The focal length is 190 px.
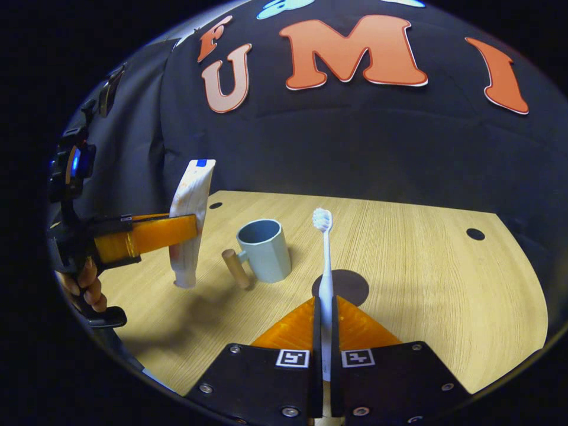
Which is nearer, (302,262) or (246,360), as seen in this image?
(246,360)

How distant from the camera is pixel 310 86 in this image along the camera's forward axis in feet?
1.488

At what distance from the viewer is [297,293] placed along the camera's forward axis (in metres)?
0.299

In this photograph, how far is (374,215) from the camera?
1.579 feet

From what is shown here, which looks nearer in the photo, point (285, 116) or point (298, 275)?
point (298, 275)

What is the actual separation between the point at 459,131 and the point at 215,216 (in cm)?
80.8

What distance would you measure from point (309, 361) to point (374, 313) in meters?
0.231

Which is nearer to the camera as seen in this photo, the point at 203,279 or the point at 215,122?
the point at 203,279

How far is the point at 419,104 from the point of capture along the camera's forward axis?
1.070 ft

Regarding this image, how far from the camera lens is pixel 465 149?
314 mm

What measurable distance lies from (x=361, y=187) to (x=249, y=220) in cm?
35.7

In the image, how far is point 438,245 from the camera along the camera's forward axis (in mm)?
315

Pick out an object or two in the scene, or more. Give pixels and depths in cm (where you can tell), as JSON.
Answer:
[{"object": "cup", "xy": [261, 249], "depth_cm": 29.0}, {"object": "toothbrush", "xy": [326, 266]}, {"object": "coaster", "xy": [351, 286], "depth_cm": 28.9}]

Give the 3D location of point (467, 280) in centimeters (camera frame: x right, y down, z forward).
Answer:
(32.5, 13.0, 21.2)

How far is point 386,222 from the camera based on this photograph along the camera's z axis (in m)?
0.442

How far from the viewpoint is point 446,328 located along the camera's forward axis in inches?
6.10

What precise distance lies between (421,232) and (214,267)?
487mm

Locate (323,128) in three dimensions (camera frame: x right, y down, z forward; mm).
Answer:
(105, -284, 514)
